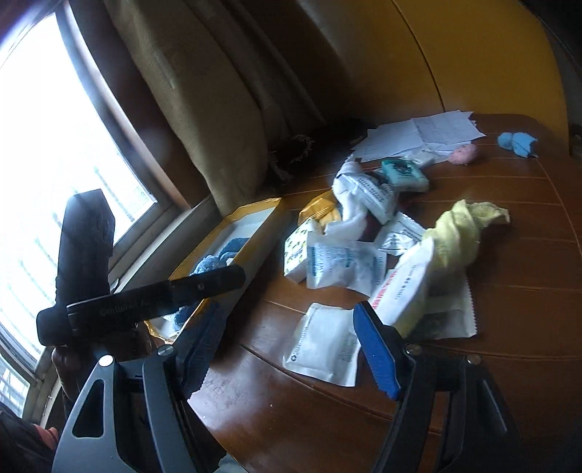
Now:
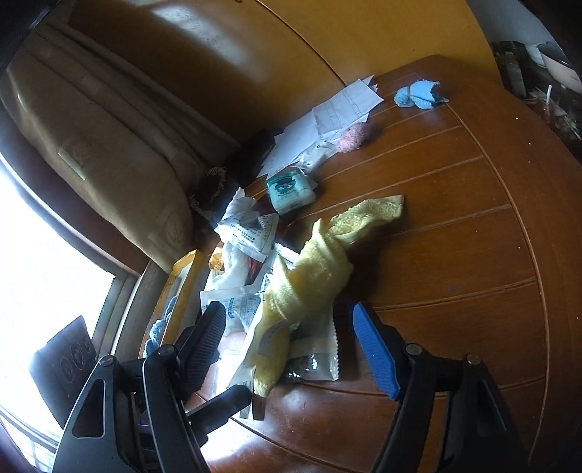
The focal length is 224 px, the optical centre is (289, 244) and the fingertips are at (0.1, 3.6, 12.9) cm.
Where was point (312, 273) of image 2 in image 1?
[468, 236]
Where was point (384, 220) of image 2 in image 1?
[503, 220]
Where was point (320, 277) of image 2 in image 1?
[472, 241]
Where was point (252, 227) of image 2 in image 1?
[381, 189]
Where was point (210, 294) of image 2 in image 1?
[319, 238]
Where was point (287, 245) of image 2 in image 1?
[411, 217]
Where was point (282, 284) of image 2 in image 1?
[451, 234]
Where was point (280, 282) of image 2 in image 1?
[451, 231]
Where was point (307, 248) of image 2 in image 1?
[457, 217]
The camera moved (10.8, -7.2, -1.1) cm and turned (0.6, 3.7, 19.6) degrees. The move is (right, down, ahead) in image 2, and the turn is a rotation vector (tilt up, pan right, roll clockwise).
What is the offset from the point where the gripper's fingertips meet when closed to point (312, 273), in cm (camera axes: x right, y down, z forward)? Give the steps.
Match in image 1: (468, 236)
Lens distortion: too large to triangulate
Estimated depth ≈ 15.7 cm
Right of the camera = (x − centre x) × depth / focal length = (312 − 289) × 15.7 / 224 = 1.6 cm
Down from the camera = (y − centre y) × depth / focal length = (273 − 244) × 15.7 / 224 = 2.0 cm
From the fingertips = (right, down, depth) − fingertips = (1.6, 2.0, 15.7) − (0.1, 3.6, 12.9) = (1.5, -1.6, 2.8) cm
Would closing now pinch that exact spot? no
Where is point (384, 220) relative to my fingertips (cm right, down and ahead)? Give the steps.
Match in image 1: (503, 220)
Lens distortion: too large to triangulate
Estimated depth ≈ 16.9 cm
Right of the camera ≈ 7.7 cm
Down from the camera ≈ -2.0 cm
From the fingertips = (right, down, depth) − fingertips = (7.7, -2.0, 16.9) − (0.1, 3.6, 12.9) = (7.6, -5.6, 4.0) cm
Would closing now pinch that exact spot? no
